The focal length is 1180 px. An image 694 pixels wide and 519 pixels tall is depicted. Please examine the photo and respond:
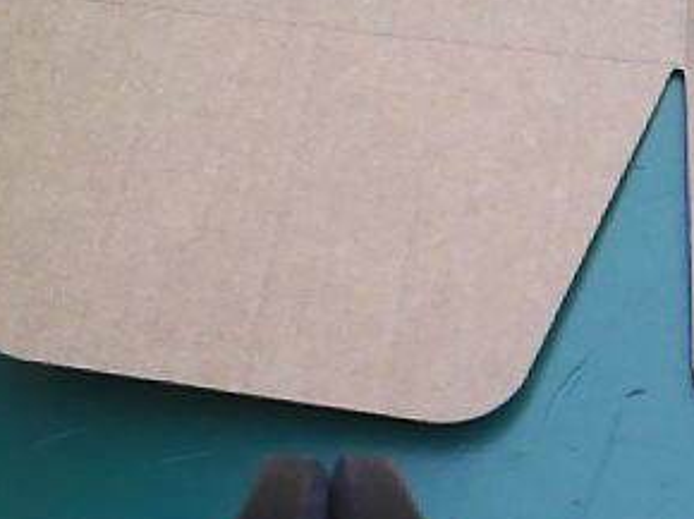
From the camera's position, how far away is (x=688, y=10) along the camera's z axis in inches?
11.73

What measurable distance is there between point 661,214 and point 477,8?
75mm

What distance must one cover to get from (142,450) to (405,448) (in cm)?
6.0

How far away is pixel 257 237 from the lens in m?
0.286

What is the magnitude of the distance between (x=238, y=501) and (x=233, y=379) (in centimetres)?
2.8

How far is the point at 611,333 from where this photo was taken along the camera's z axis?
0.262m

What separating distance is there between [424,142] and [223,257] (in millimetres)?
57

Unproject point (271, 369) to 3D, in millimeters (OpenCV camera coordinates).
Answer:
(-17, 25, 269)

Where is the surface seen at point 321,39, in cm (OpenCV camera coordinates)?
(-0.7, -5.8, 31.0)

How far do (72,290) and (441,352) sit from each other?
3.62 inches

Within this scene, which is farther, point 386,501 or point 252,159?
point 252,159

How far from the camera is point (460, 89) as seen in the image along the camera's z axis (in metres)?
0.296

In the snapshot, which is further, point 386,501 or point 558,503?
point 558,503

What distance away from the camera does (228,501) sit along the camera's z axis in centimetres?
25.7

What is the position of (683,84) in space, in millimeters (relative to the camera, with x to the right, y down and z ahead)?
(81, -42, 287)

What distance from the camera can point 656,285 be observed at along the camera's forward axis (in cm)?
26.5

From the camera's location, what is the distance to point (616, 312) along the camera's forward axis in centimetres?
26.4

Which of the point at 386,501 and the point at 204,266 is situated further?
the point at 204,266

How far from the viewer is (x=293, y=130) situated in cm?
29.9

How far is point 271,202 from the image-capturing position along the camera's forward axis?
0.950 ft

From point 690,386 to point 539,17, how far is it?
0.343ft
